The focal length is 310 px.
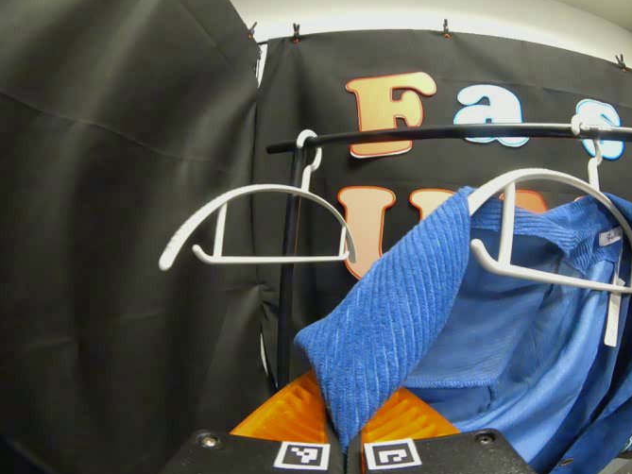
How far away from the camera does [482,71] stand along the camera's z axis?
0.704 meters

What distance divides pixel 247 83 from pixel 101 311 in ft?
2.813

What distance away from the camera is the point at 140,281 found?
49.2 cm

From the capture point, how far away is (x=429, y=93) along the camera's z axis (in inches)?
29.60

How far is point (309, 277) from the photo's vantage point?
0.879 metres

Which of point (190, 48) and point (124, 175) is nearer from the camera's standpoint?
point (124, 175)

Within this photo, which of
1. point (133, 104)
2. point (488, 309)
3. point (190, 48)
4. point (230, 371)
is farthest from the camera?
point (230, 371)

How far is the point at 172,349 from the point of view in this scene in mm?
556

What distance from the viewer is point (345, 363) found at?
0.346 feet

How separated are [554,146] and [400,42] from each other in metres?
0.640

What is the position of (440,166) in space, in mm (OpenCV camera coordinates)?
(322, -207, 717)

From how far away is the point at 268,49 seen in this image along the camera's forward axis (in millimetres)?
944

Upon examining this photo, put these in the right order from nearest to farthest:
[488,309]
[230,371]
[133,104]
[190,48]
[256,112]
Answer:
[488,309] < [133,104] < [190,48] < [230,371] < [256,112]

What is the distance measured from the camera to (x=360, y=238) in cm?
78.4

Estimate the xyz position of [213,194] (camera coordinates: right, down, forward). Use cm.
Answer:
(-25.8, -11.5, 71.4)

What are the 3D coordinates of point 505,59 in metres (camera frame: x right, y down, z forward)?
(0.611, -0.665, 0.680)

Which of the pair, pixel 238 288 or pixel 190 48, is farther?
pixel 238 288

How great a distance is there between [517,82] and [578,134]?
0.734m

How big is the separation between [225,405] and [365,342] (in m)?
0.814

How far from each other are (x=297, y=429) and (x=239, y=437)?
21mm

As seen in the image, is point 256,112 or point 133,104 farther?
point 256,112

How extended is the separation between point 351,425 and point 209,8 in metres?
0.953

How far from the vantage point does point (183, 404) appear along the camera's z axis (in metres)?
0.550
